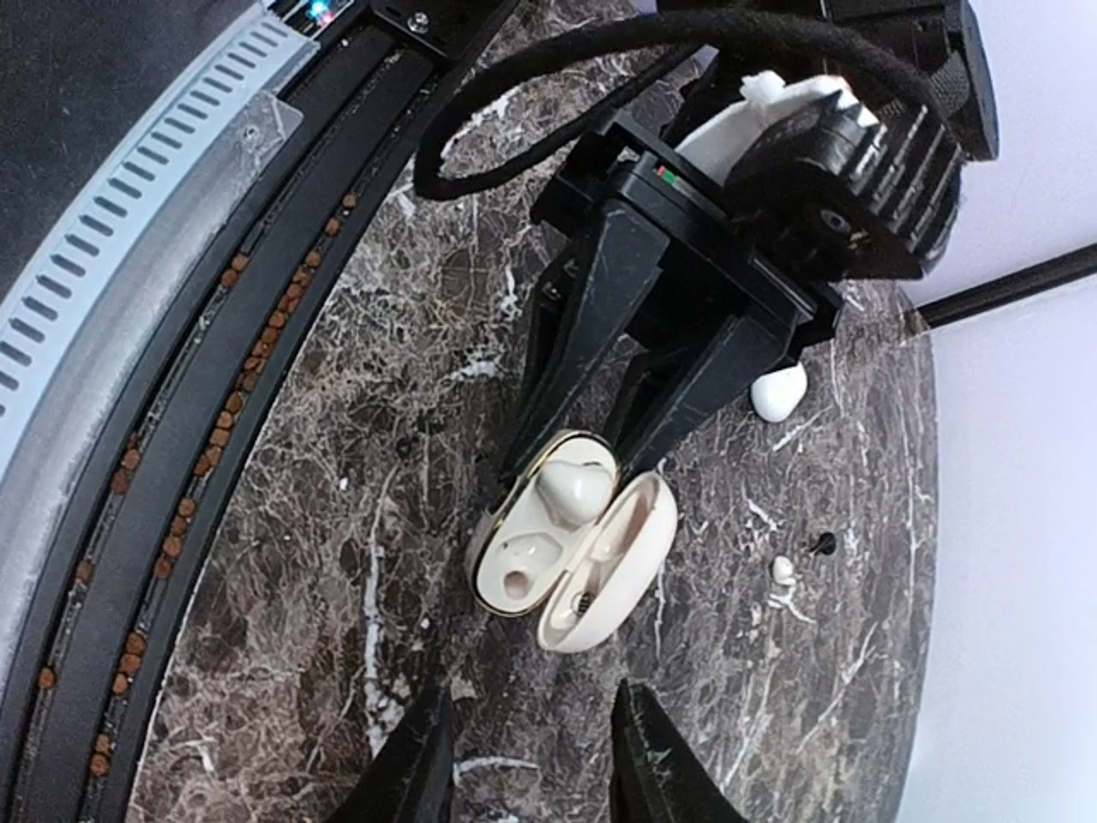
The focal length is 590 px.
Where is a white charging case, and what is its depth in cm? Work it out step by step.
Position in the image: (588, 570)
Opposite edges: (507, 495), (643, 591)
Size in the image = sqrt((643 - 507)^2 + (591 - 495)^2) = 166 px
Physical size ≈ 4.2 cm
Distance = focal length * physical size / size in the image = 590 * 4.2 / 166 = 14.9 cm
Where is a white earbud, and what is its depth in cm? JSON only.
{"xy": [779, 393], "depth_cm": 39.7}
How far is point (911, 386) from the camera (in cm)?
62.1
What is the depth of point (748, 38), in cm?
8.2
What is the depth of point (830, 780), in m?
0.39
